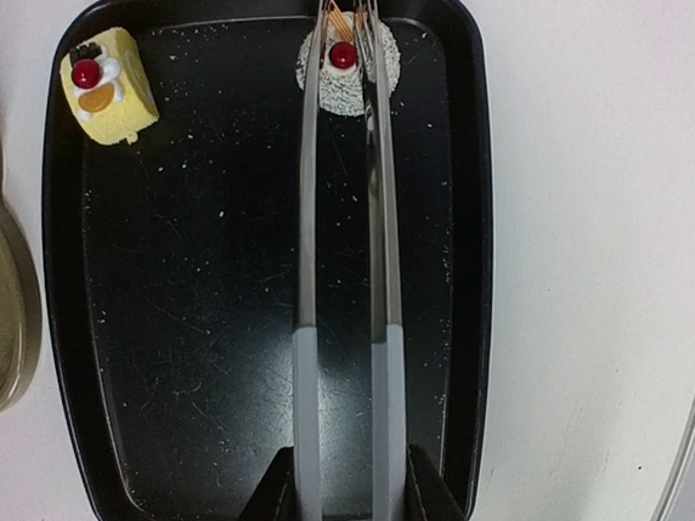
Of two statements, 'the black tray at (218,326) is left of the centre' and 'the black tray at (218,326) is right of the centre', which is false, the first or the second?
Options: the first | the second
the second
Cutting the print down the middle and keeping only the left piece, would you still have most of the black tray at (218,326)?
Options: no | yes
yes
